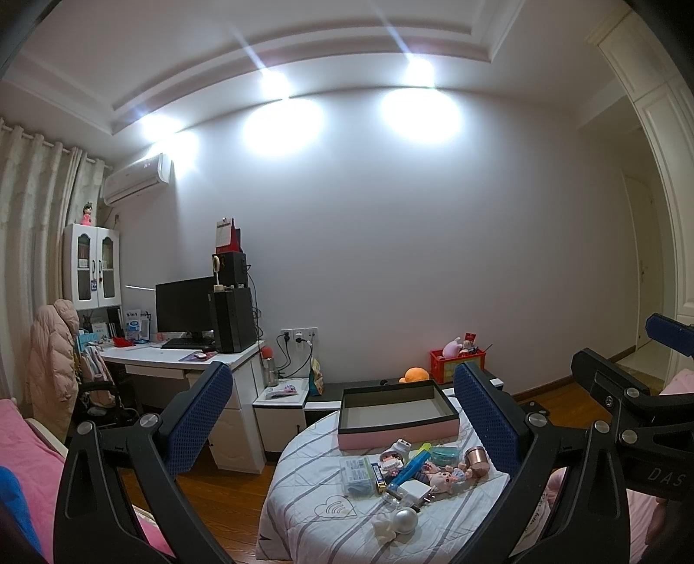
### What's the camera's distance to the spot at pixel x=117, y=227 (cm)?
Close to 182.9 centimetres.

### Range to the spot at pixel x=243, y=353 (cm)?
139.9 centimetres, roughly.

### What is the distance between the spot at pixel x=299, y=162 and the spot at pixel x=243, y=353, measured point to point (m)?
approx 1.299 metres

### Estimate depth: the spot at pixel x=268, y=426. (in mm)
Close to 1350 millimetres.

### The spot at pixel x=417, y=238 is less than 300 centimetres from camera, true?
yep

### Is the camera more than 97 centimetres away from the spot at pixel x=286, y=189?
yep

